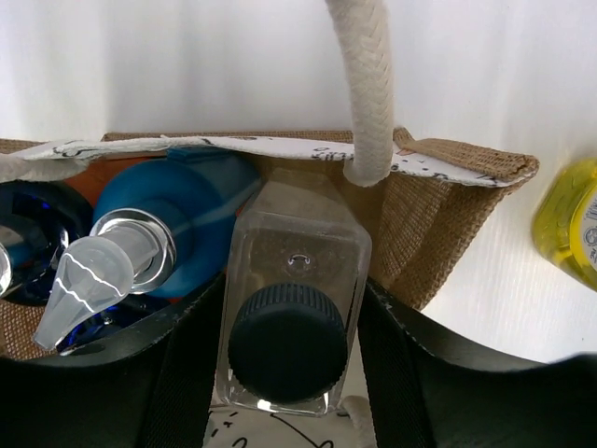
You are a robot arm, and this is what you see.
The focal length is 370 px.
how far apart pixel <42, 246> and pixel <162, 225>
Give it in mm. 53 millimeters
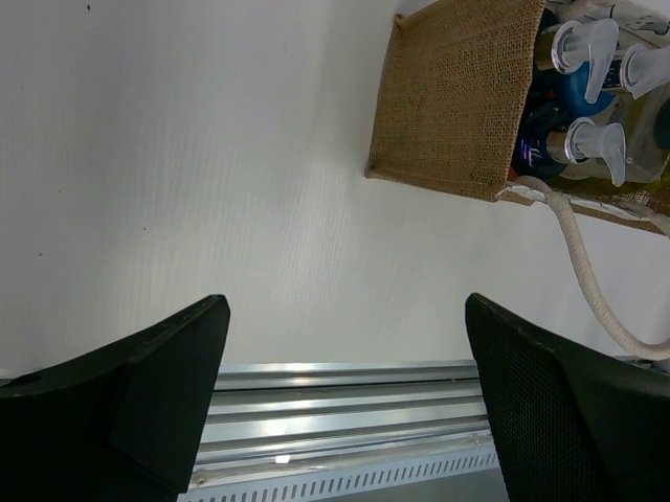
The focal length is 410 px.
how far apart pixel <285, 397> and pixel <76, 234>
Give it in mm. 236 millimeters
